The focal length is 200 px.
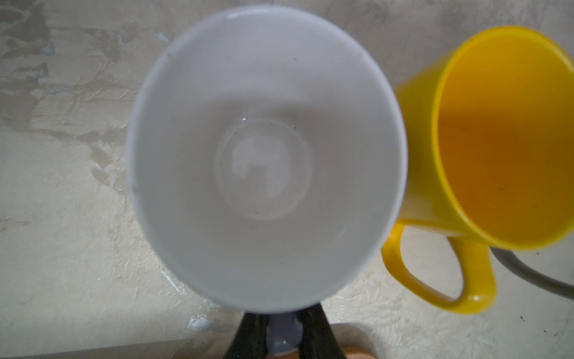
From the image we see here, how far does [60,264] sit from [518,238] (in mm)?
254

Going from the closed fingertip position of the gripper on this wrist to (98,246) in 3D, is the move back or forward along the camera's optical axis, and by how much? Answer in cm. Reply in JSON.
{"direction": "forward", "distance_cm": 4.6}

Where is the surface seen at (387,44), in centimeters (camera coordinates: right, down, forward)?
(9.3, -11.2, 18.2)

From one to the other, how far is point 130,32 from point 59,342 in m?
0.21

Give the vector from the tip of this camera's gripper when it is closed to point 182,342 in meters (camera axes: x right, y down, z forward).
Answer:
(-0.072, 0.061, 0.051)

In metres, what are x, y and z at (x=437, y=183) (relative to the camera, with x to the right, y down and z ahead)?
(0.055, 0.002, 0.072)

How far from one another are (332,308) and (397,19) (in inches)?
9.60

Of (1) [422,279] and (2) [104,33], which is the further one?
(1) [422,279]

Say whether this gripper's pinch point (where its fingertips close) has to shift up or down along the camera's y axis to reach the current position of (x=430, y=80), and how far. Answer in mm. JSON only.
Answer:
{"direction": "up", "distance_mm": 85}

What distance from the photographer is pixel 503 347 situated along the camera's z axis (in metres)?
0.19

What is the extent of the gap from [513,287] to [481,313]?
0.137 ft

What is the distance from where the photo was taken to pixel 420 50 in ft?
0.61

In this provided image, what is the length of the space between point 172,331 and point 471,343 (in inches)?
9.98

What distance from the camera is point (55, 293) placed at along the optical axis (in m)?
0.14

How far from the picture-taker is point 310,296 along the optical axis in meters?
0.06

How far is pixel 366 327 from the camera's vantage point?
0.548 feet

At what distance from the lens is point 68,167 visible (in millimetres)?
140

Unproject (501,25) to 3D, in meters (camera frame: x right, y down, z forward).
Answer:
(0.219, -0.142, 0.202)

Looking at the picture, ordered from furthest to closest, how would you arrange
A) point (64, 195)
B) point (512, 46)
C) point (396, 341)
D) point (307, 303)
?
point (396, 341) > point (64, 195) > point (512, 46) > point (307, 303)

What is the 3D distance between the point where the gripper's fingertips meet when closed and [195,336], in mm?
101

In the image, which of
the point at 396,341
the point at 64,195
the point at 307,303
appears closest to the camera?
the point at 307,303

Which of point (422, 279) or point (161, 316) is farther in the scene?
point (422, 279)

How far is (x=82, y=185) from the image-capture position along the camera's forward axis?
141 mm

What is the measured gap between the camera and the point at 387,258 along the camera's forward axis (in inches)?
5.62

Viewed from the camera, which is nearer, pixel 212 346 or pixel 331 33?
pixel 331 33

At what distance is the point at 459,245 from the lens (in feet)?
0.30

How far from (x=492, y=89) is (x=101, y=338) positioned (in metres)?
0.28
